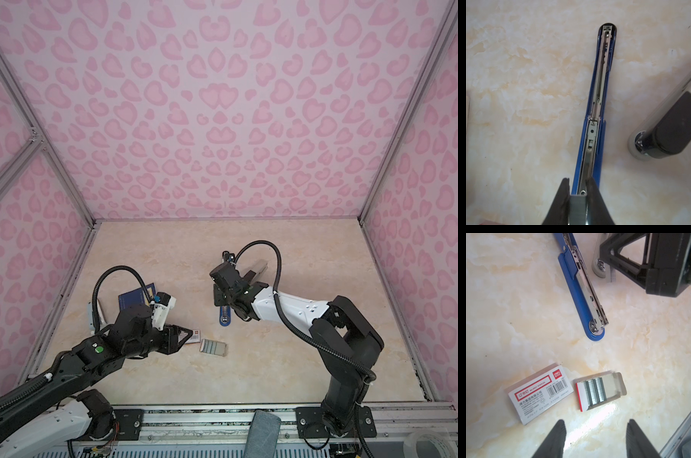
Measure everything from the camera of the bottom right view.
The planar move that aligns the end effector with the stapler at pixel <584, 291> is 14 mm left and 67 mm up.
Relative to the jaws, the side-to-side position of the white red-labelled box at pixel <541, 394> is 66 mm left.
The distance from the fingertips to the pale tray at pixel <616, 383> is 148 mm.
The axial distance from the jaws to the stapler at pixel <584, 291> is 177 mm.
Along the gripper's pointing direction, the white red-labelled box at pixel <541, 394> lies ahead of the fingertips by 68 mm.
